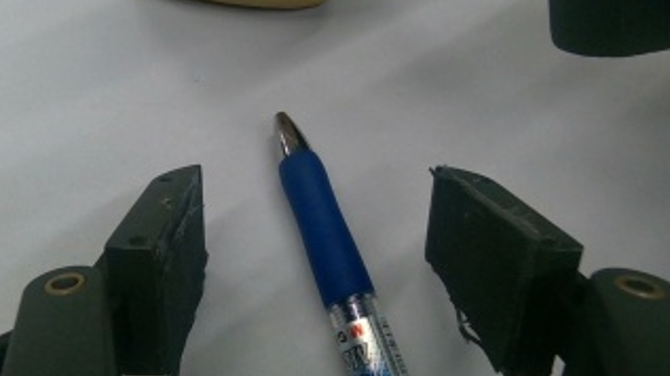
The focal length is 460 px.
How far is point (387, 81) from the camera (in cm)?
14.8
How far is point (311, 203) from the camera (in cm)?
11.0
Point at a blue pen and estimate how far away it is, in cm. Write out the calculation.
Location: (364, 341)
Opposite edges: (320, 291), (368, 274)
Apparent span = √((368 - 320)² + (291 - 274)²) = 51 px
Real span ≈ 1.1 cm
Distance from the camera = focal length × real span / apparent span = 460 × 1.1 / 51 = 9.9 cm
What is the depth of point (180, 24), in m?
0.151
